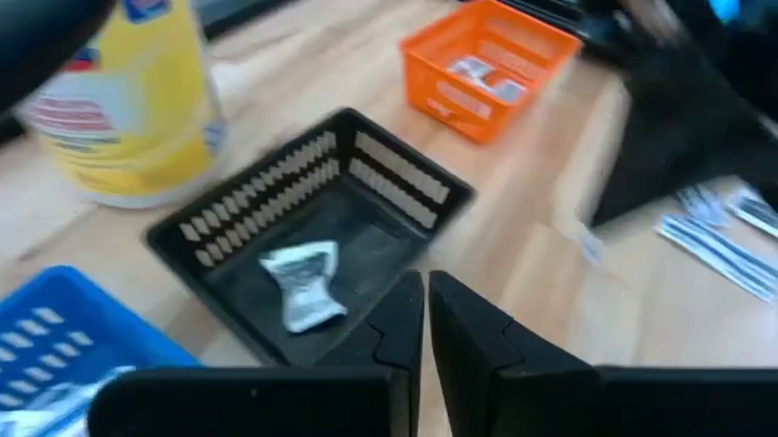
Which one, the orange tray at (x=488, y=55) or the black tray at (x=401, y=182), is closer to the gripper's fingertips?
The black tray
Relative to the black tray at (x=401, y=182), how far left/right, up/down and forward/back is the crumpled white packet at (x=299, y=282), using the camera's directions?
Left 65mm, then down 66mm, then back 32mm
